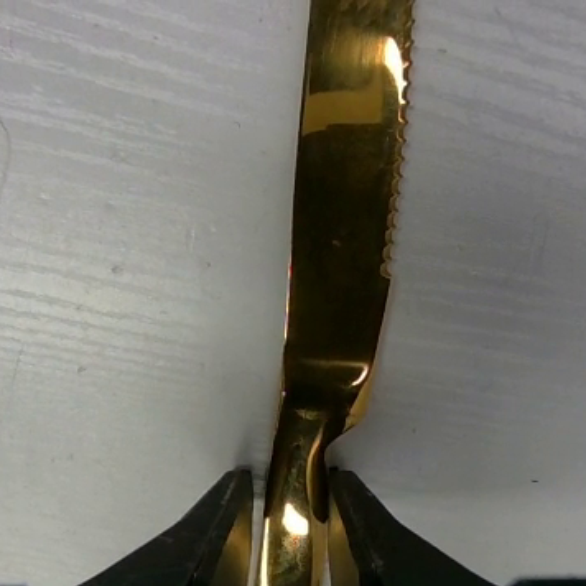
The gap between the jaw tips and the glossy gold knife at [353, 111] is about 8.0 cm.
